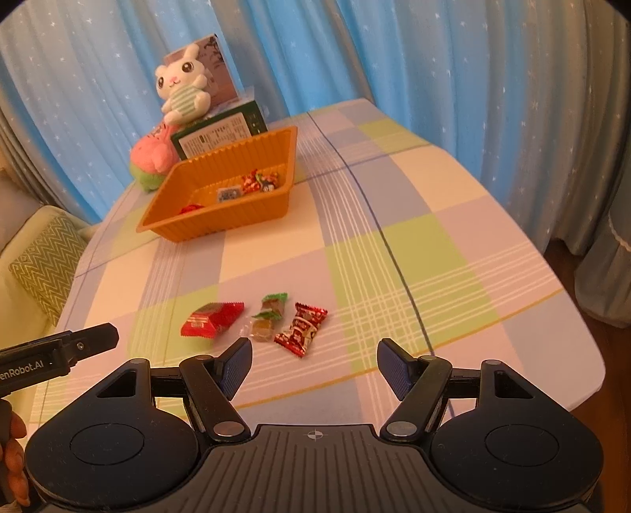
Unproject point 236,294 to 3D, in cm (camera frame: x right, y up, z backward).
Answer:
(-9.7, -2.6, -35.5)

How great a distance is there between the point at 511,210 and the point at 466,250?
3.317ft

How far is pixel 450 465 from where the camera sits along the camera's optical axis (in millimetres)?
43

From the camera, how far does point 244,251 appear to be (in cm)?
40.4

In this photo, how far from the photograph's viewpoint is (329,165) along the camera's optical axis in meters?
0.497

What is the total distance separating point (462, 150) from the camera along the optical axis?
34.14 inches

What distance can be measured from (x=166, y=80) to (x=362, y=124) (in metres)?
0.454

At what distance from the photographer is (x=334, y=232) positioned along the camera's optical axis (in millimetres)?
382

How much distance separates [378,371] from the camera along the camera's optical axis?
245 millimetres

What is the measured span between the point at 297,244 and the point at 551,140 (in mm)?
992

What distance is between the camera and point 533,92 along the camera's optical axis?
628 mm

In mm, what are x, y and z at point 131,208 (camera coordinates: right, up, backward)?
(-476, 167, -652)

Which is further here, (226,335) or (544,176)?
(544,176)

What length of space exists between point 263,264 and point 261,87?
0.628 metres

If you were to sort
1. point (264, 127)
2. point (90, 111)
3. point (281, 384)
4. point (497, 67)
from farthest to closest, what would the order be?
point (90, 111) → point (497, 67) → point (264, 127) → point (281, 384)

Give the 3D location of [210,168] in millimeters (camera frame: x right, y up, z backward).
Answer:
(-208, 208, -541)

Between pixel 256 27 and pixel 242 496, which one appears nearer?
pixel 242 496

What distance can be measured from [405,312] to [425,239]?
0.103 meters

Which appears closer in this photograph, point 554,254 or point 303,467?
point 303,467

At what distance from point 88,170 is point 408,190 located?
56.29 inches

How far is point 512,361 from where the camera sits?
0.689ft

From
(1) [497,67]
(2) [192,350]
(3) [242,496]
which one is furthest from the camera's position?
(1) [497,67]

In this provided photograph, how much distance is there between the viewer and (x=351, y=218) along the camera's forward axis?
391 millimetres
